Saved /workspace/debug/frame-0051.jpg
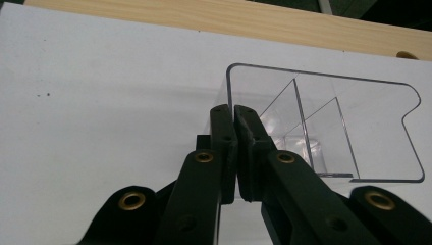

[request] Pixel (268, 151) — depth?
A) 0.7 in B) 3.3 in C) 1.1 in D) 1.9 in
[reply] B
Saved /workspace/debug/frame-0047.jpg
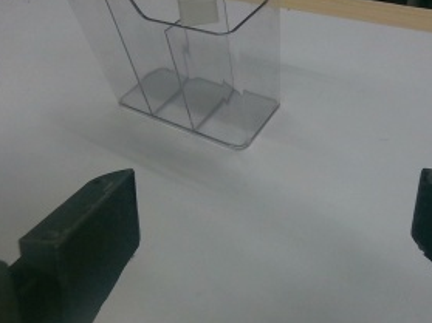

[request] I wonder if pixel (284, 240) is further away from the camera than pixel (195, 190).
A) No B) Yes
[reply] A
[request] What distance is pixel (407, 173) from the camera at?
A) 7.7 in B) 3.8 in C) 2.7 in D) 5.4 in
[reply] A
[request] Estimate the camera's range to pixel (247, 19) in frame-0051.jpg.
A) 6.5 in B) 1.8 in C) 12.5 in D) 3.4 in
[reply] C
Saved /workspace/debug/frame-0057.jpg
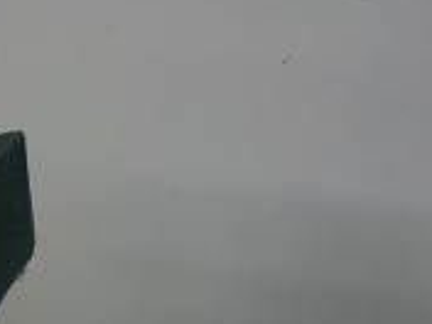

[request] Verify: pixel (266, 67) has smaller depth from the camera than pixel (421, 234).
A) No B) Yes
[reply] A
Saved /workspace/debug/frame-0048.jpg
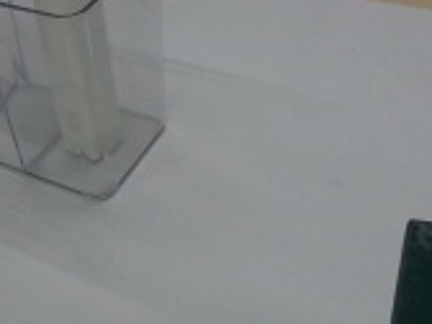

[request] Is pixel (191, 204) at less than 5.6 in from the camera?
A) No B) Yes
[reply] A
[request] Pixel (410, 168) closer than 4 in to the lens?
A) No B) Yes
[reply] A
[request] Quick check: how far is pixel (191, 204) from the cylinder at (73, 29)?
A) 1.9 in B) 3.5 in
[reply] B
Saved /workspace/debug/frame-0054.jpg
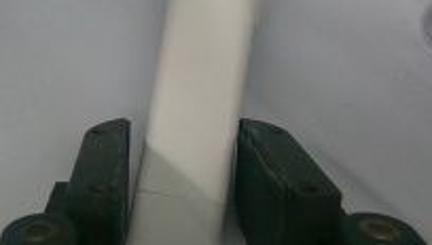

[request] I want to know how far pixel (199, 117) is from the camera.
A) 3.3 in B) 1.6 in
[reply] A
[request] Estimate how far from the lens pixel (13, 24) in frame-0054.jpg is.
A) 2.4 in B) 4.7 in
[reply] B
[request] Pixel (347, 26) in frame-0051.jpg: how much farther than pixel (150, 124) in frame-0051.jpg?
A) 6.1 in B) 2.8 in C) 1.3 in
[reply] A
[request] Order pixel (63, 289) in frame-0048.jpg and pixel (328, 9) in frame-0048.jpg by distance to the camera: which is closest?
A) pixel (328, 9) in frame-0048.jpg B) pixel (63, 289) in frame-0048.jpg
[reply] B
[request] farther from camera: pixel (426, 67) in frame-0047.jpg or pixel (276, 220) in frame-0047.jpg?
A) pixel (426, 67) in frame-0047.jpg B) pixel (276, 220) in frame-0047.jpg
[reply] A
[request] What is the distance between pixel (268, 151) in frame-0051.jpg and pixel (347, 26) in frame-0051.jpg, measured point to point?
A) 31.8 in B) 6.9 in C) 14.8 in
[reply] C
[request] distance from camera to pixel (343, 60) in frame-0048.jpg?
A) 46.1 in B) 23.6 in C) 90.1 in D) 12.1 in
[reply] D
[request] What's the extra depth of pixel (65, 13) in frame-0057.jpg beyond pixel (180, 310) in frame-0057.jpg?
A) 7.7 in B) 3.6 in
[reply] B
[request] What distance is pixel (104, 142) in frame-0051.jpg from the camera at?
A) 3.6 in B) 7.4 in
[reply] B
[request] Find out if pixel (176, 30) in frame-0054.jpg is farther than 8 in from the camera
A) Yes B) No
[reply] B
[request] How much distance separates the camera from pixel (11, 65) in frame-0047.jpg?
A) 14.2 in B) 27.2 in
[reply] A
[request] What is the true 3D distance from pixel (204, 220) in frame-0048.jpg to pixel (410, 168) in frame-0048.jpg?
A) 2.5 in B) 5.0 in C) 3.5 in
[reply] C
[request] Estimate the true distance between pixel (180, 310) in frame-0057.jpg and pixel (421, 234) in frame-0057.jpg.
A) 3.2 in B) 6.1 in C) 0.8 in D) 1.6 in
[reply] A
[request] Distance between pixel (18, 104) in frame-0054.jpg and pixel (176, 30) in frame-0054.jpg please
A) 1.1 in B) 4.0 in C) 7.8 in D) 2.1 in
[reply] D
